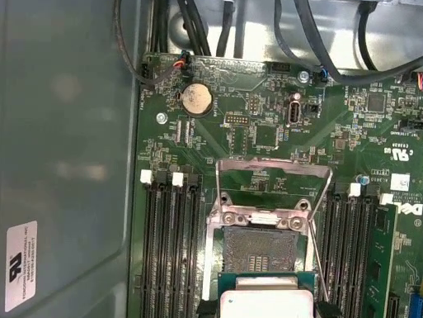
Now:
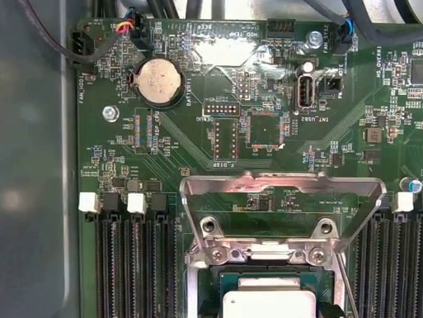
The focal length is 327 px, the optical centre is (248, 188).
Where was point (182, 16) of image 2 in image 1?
[213, 55]
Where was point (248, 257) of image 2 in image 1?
[249, 221]
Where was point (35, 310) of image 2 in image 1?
[109, 243]
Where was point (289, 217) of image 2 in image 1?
[279, 196]
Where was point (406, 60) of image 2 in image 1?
[365, 94]
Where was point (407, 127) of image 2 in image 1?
[363, 140]
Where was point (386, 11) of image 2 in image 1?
[355, 59]
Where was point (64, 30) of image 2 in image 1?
[136, 60]
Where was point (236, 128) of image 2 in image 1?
[246, 133]
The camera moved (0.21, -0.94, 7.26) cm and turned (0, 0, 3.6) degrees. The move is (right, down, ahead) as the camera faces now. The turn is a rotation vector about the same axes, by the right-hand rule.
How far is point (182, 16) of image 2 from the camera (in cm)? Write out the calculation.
Same point in image 1: (213, 55)
Lens distortion: small
Corrected for the turn = (213, 55) rotated by (0, 0, -3.6) degrees = (205, 57)
Disparity in y = 57 − 16 = 41 px
Pixels from centre = 57 − 188 = -131 px
Depth = (focal length × move down − pixels from centre × move ahead) ÷ disparity = (327 × (-0.94) − (-131) × 7.26) ÷ 41 = (-307.38 − (-951.06)) ÷ 41 = 643.68 ÷ 41 = 15.7 cm
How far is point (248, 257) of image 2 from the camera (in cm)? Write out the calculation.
Same point in image 1: (249, 221)
Lens distortion: small
Corrected for the turn = (249, 221) rotated by (0, 0, -3.6) degrees = (251, 221)
Disparity in y = 221 − 257 = -36 px
Pixels from centre = 221 − 188 = 33 px
Depth = (focal length × move down − pixels from centre × move ahead) ÷ disparity = (327 × (-0.94) − 33 × 7.26) ÷ (-36) = (-307.38 − 239.58) ÷ (-36) = -546.96 ÷ (-36) = 15.2 cm
